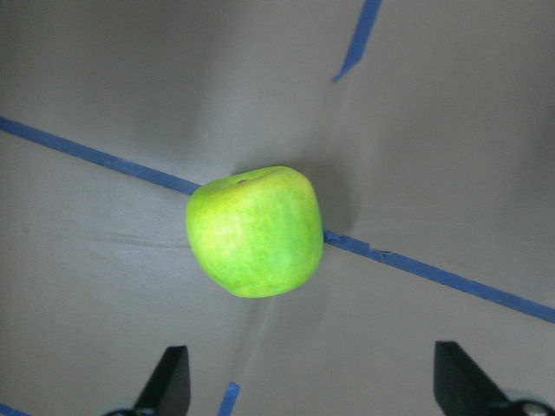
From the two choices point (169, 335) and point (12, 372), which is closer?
point (169, 335)

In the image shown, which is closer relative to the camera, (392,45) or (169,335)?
(392,45)

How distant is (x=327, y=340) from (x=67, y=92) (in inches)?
9.97

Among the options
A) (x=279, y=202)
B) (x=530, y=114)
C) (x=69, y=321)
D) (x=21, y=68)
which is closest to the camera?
(x=279, y=202)

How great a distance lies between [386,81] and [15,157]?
26.3cm

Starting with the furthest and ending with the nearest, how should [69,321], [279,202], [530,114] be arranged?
[69,321] → [530,114] → [279,202]

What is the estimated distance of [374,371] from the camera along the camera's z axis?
0.973ft

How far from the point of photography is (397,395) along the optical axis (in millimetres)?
299

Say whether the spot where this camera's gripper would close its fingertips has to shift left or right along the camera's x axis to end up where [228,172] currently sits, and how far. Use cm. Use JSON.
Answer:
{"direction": "left", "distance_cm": 4.7}

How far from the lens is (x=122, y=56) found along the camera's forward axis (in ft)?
0.874

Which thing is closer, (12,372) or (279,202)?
(279,202)

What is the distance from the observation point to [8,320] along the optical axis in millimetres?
317

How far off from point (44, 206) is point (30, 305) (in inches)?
3.23

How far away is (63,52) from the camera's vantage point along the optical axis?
0.884 ft

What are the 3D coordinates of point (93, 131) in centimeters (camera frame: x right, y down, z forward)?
(-12.9, -5.4, 27.9)

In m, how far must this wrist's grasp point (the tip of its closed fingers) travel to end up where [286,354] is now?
0.150

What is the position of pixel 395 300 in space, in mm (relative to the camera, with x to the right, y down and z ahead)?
(82, 64, 283)

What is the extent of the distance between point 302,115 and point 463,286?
6.29 inches

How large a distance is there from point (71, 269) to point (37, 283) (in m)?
0.032

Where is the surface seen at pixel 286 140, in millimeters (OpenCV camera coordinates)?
(5, -46, 267)

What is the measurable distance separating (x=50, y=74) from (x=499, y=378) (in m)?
0.381

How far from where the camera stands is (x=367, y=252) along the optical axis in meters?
0.277

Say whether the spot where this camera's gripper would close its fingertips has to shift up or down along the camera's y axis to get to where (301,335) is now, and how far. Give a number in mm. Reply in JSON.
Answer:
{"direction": "down", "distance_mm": 35}

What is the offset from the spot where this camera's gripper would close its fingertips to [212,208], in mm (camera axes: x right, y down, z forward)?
(-48, -58, 56)

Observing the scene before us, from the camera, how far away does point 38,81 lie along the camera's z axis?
275mm

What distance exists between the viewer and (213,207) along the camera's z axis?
0.217 metres

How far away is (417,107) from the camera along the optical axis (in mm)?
254
